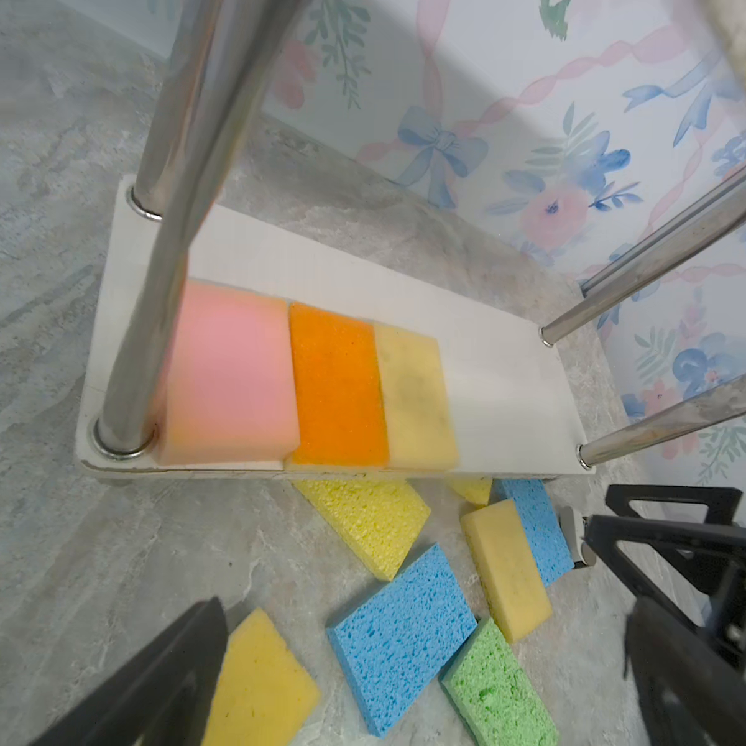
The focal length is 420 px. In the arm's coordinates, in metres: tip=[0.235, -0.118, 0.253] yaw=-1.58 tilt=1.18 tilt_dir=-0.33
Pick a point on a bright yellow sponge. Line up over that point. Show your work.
Bright yellow sponge: pixel (266, 695)
Going straight down, the gripper lands at: (187, 660)
Gap right in the picture ≈ 0.044 m
Gap up in the picture ≈ -0.016 m
Picture right, in the arm's axes = (cos(yaw), sin(yaw)) = (cos(-1.58), sin(-1.58)) = (-0.009, -1.000)
Picture up, in the arm's axes = (-sin(yaw), cos(yaw)) = (1.000, -0.009)
Move = gap right × picture right + gap up × picture up = 0.044 × (-0.009, -1.000) + (-0.016) × (1.000, -0.009) = (-0.016, -0.044) m
Target = tip + move = (0.235, -0.118) + (-0.016, -0.044) = (0.219, -0.162) m
Distance to move = √((-0.016)² + (-0.044)²) = 0.047 m
Already lined up (within 0.02 m)? 0.047 ≥ 0.02, so no
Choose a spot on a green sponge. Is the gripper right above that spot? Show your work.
Green sponge: pixel (485, 682)
Going straight down, the gripper lands at: (187, 660)
Gap right in the picture ≈ 0.232 m
Gap up in the picture ≈ -0.009 m
Picture right, in the arm's axes = (cos(yaw), sin(yaw)) = (cos(-1.58), sin(-1.58)) = (-0.009, -1.000)
Picture up, in the arm's axes = (-sin(yaw), cos(yaw)) = (1.000, -0.009)
Move = gap right × picture right + gap up × picture up = 0.232 × (-0.009, -1.000) + (-0.009) × (1.000, -0.009) = (-0.011, -0.232) m
Target = tip + move = (0.235, -0.118) + (-0.011, -0.232) = (0.224, -0.350) m
Distance to move = √((-0.011)² + (-0.232)²) = 0.232 m
Lined up (within 0.02 m)? 0.232 ≥ 0.02, so no
